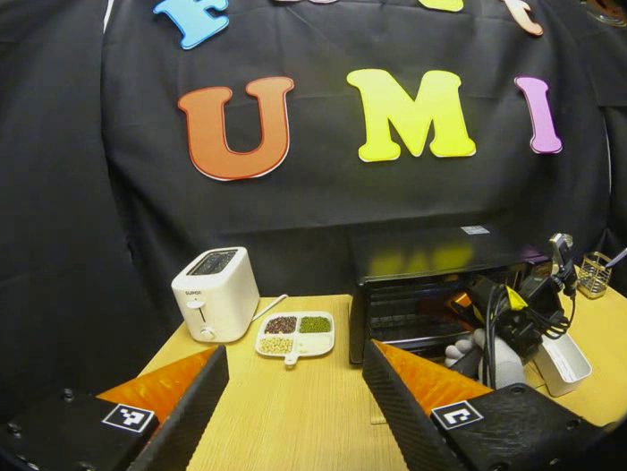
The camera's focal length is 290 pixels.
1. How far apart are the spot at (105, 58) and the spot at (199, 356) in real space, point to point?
95.5 centimetres
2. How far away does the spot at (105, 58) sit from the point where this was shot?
51.5 centimetres
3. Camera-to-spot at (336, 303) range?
67.0 centimetres
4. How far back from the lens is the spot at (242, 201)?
70.9 centimetres
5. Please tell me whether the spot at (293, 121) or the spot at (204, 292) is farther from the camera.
The spot at (293, 121)
